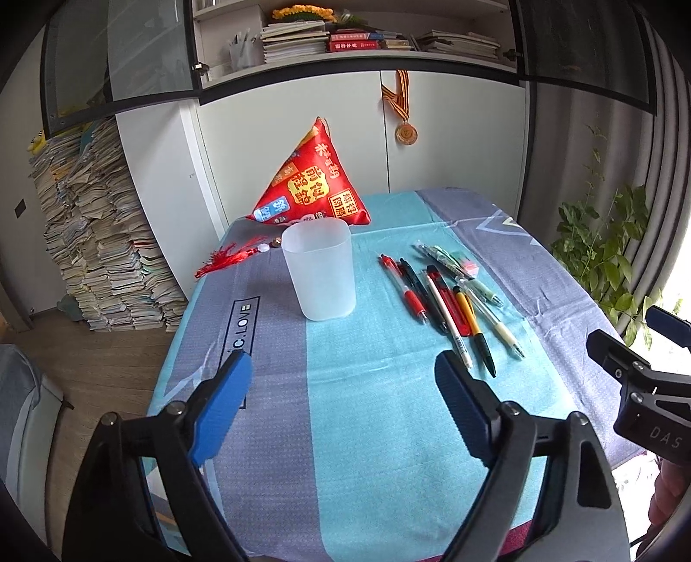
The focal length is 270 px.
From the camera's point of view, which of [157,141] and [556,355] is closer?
[556,355]

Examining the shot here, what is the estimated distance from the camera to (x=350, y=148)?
685 mm

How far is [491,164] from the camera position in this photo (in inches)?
29.22

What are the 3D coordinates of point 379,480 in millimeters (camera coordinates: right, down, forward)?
(25, 151, 161)

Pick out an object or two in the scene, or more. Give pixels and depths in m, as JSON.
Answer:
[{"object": "teal-and-grey tablecloth", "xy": [375, 415], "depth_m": 0.206}, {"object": "red pyramid-shaped pouch", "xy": [315, 184], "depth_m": 0.407}, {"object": "gold medal", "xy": [406, 131], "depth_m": 0.652}, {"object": "cup", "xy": [319, 268], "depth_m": 0.254}, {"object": "open shelf", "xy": [354, 54], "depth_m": 0.518}, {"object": "white cabinet doors", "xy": [266, 129], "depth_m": 0.620}]

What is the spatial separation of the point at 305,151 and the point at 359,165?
35.5cm

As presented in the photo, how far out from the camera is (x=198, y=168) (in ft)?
2.014

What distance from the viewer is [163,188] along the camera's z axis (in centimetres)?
60.5

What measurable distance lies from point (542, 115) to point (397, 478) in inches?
42.63

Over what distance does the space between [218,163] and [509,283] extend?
773 mm

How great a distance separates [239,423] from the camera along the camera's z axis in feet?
0.670

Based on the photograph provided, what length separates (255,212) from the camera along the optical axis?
39.7 cm

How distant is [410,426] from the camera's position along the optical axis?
0.194m

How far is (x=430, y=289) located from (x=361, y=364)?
0.134 metres

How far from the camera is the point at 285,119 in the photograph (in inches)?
24.01

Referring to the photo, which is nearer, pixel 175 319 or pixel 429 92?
pixel 429 92

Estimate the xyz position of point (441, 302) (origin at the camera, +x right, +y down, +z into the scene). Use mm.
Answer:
(109, 23, 292)

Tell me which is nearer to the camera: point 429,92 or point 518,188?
point 429,92
